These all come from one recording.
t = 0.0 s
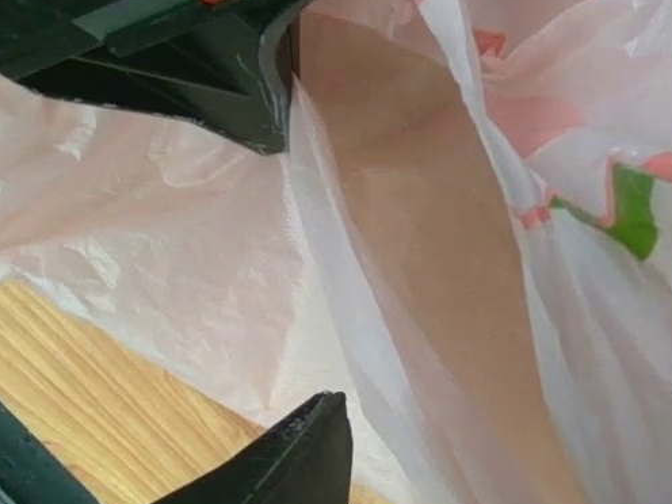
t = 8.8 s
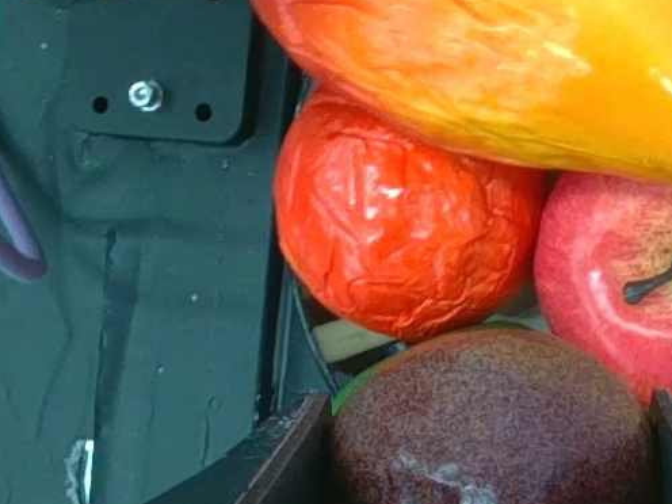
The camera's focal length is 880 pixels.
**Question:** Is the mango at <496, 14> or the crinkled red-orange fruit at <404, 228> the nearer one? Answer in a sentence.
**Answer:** It looks like the mango is nearer.

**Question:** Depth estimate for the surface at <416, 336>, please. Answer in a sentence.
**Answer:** I'd estimate 22.6cm.

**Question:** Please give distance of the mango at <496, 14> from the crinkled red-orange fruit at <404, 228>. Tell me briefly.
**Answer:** Just about 6.2cm.

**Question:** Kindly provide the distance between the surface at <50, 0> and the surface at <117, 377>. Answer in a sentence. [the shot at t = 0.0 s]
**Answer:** The distance is about 17.9cm.

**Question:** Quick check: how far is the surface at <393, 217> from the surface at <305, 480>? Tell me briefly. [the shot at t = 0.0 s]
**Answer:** About 17.0cm, straight-line.

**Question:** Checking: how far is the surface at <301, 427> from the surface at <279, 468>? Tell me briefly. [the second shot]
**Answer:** ~1.7cm

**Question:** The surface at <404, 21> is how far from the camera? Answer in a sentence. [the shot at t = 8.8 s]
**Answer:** It's about 17.3cm away.

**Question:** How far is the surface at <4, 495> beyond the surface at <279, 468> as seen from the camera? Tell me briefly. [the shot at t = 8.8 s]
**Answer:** Close to 23.4cm.

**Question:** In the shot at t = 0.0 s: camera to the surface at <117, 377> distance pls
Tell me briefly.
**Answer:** Close to 31.4cm.

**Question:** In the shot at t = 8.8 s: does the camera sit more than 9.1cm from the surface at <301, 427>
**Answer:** yes

